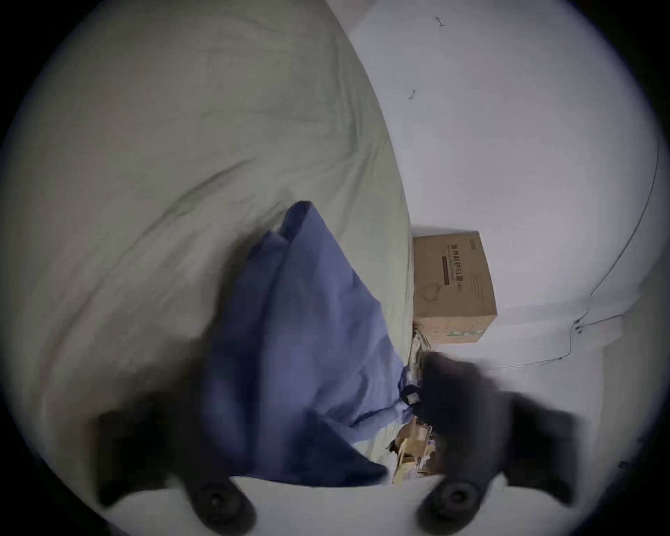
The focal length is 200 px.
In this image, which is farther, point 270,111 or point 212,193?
point 270,111

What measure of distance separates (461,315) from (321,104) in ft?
3.606

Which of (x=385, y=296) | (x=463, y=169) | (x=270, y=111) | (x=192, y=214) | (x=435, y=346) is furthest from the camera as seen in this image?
(x=435, y=346)

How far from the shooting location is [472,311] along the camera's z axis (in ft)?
2.922

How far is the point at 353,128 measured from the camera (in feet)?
0.835

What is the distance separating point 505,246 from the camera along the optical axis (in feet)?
3.682

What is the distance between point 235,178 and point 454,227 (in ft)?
4.544

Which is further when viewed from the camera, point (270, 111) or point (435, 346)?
point (435, 346)

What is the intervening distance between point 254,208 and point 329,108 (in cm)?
18.0

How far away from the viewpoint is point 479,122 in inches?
22.67

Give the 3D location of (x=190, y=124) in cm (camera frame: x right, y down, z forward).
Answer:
(-6.3, -6.3, 5.5)

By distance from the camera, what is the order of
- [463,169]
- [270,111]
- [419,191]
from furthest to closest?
1. [419,191]
2. [463,169]
3. [270,111]

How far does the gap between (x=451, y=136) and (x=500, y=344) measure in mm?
3303

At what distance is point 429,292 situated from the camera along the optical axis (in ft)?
3.474

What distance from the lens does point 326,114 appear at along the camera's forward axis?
0.173 m

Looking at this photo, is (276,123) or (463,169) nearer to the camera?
(276,123)

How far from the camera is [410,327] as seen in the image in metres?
0.875

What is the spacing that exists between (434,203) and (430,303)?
1.928ft

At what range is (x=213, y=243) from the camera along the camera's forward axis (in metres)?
0.074

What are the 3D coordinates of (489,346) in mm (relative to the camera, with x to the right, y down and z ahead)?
(2448, 1238, 2388)

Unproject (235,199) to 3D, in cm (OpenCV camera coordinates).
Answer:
(-4.8, -3.3, 8.4)

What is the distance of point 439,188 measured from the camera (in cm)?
95.7

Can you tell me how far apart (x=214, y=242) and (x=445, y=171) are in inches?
44.29
